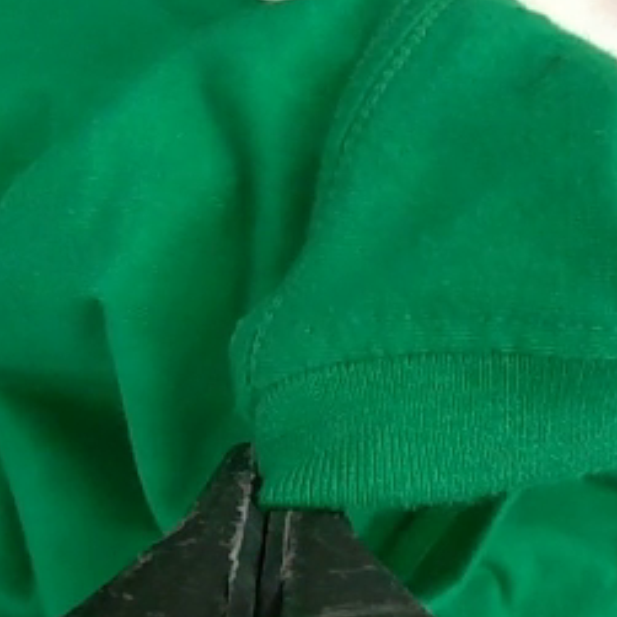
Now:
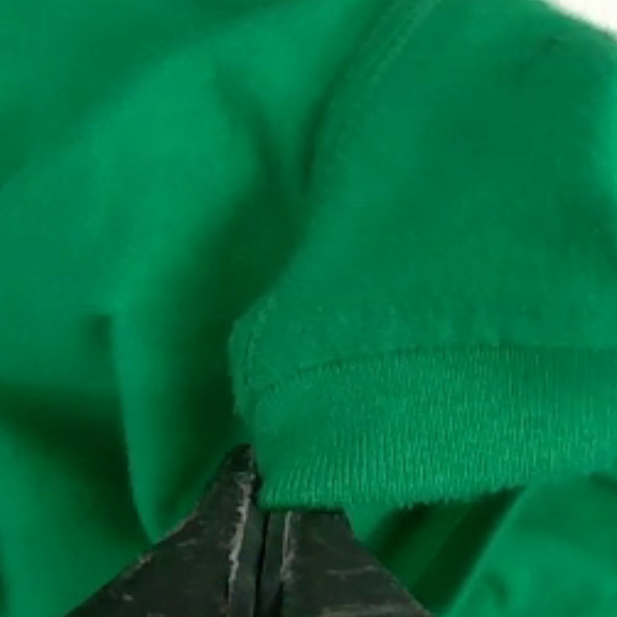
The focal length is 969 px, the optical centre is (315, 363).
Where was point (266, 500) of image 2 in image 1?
on the gripper
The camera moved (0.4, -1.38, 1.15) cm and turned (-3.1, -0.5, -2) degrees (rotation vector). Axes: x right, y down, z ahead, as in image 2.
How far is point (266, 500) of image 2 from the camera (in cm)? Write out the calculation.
In image 1: it moves with the camera, so can't triangulate
Estimated depth ≈ 11.9 cm
